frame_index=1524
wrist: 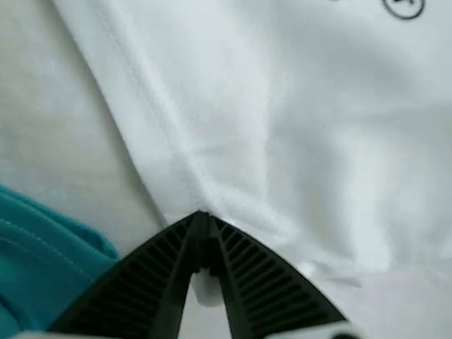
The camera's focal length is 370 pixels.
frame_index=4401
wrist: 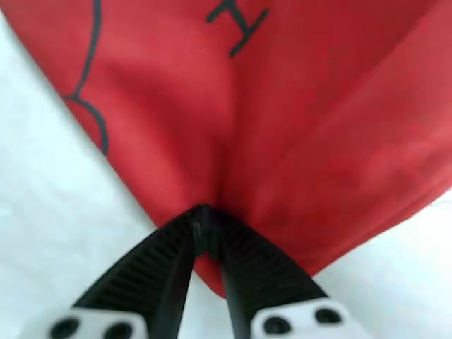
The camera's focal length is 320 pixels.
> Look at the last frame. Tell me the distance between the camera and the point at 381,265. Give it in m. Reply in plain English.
Approximately 0.134m.
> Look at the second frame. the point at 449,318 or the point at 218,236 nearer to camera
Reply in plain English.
The point at 218,236 is closer.
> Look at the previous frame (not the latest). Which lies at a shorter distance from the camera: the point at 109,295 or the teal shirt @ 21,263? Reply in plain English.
The point at 109,295 is nearer.
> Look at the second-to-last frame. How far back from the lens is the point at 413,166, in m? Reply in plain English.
That's 0.120m.
